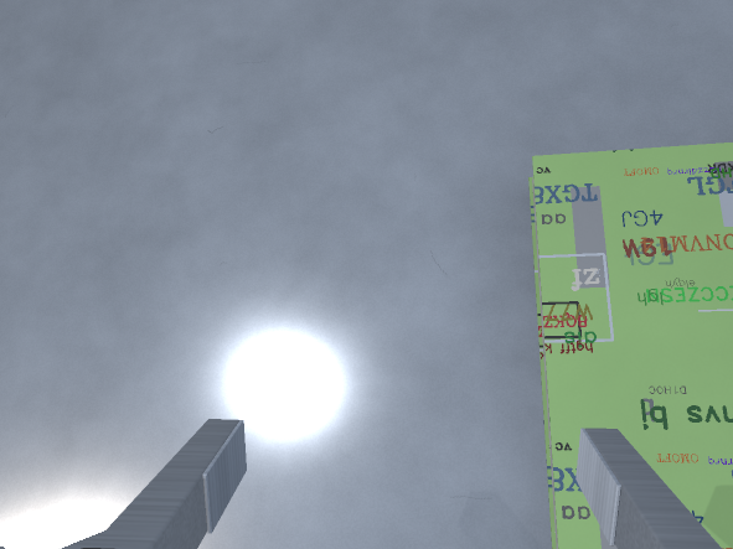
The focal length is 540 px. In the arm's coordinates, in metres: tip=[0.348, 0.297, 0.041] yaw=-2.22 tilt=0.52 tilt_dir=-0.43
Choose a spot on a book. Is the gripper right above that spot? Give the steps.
Book: at (669, 340)
Where the gripper would land: (441, 449)
Error right in the picture ≈ 0.087 m
Error up in the picture ≈ 0.042 m
Picture right, in the arm's axes = (cos(yaw), sin(yaw)) = (cos(-2.22), sin(-2.22)) = (-0.605, -0.797)
Picture up, in the arm's axes = (-sin(yaw), cos(yaw)) = (0.797, -0.605)
Move = error right * picture right + error up * picture up = 0.087 * (-0.605, -0.797) + 0.042 * (0.797, -0.605) = (-0.019, -0.095) m
Goal = tip + move = (0.348, 0.297) + (-0.019, -0.095) = (0.329, 0.202) m
Length of the move = sqrt((-0.019)^2 + (-0.095)^2) = 0.097 m
Lined up (within 0.02 m)? 0.097 >= 0.02, so no
